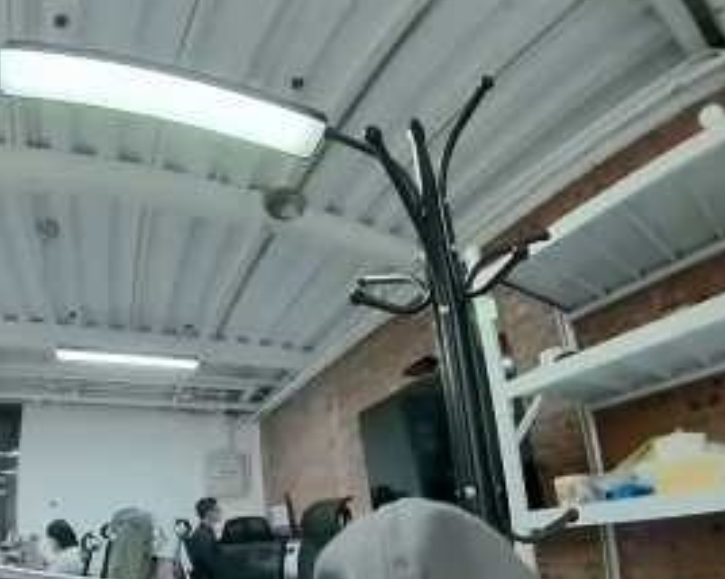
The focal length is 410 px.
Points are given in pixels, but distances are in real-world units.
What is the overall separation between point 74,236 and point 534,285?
2672 millimetres

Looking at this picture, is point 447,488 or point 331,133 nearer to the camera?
point 331,133

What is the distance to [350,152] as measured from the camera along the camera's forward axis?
7.362ft

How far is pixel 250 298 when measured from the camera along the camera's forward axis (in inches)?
131.52

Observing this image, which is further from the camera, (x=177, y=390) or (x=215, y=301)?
(x=177, y=390)

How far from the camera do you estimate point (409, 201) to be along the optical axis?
1.816ft

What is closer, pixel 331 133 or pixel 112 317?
pixel 331 133

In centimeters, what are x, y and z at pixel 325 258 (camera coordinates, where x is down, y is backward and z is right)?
(-22.2, -297.3, -25.6)

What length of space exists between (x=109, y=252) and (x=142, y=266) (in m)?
0.24

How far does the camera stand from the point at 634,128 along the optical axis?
1634mm

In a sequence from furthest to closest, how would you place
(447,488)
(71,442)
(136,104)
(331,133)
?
(71,442)
(447,488)
(136,104)
(331,133)

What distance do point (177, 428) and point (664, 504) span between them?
5118 millimetres

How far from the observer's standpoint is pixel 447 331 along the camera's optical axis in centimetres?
53.5

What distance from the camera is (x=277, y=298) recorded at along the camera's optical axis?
3.39 m

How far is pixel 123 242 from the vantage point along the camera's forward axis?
2581 mm

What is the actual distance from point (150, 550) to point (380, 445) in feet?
4.59

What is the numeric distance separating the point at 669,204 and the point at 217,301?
2802mm

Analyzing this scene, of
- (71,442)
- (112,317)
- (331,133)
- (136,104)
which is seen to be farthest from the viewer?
(71,442)

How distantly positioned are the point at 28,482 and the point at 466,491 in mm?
5409

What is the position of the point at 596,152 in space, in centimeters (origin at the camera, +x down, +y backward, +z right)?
(-68.2, -178.0, 104.2)

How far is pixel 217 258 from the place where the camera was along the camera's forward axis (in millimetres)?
2862

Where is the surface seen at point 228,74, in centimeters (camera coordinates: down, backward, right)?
(-94.8, -176.9, -56.8)

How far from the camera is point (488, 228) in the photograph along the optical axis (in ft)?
7.37
